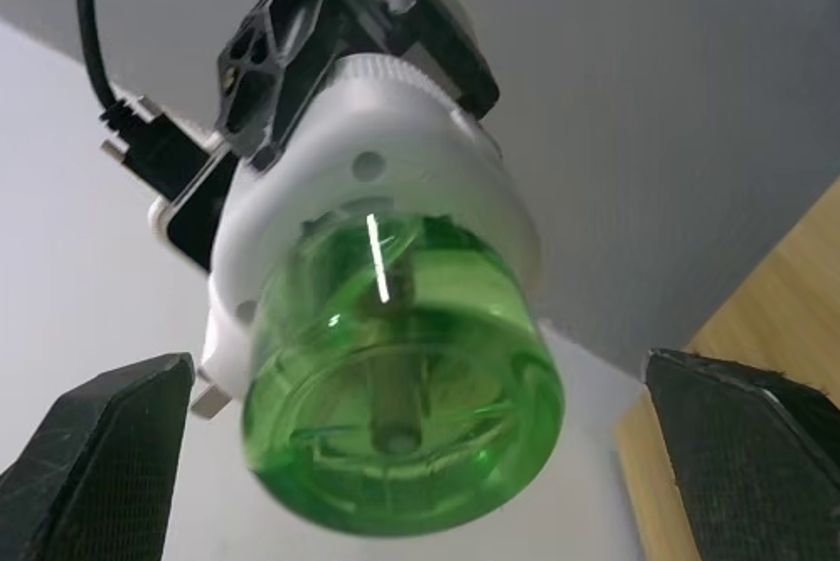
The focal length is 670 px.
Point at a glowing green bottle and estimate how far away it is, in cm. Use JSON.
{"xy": [403, 410], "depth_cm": 9.3}
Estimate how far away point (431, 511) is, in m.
0.10
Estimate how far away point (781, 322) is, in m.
0.43
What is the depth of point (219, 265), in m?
0.12
